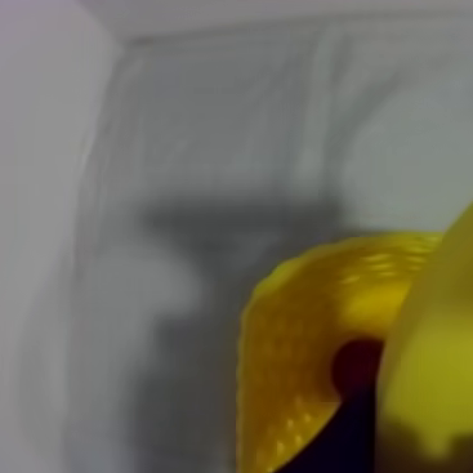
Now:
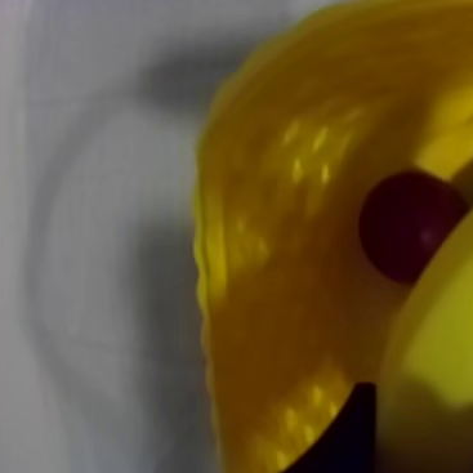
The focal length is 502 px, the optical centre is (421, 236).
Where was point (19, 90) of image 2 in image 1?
[81, 228]
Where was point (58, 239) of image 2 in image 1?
[103, 350]
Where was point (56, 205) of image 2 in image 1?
[105, 324]
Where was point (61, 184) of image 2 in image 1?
[112, 310]
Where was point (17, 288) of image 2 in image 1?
[58, 381]
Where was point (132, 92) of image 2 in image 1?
[181, 254]
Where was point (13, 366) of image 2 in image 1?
[45, 442]
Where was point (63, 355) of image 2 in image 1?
[90, 441]
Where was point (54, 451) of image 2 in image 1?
out of view
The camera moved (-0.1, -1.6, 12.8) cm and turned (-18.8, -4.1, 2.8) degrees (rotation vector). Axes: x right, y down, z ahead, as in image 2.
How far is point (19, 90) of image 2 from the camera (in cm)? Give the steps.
In image 1: (81, 228)
Lens distortion: too large to triangulate
Estimated depth ≈ 27.2 cm
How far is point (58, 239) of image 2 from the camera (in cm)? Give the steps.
In image 1: (103, 350)
Lens distortion: too large to triangulate
Estimated depth ≈ 28.7 cm
